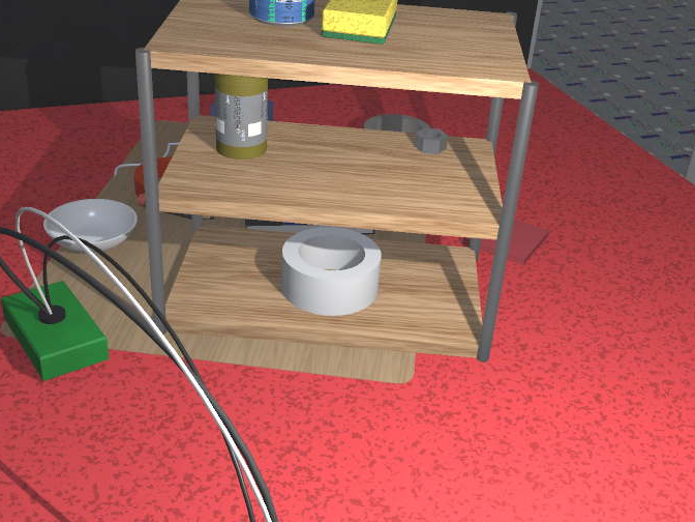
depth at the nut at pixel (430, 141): 102.9 cm
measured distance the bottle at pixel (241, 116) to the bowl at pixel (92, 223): 31.5 cm
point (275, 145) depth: 103.0 cm
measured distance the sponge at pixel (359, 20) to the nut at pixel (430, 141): 19.7 cm
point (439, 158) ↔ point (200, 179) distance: 26.8 cm
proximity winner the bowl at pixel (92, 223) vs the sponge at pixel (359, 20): The sponge
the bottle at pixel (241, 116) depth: 96.8 cm
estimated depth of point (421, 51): 87.9 cm
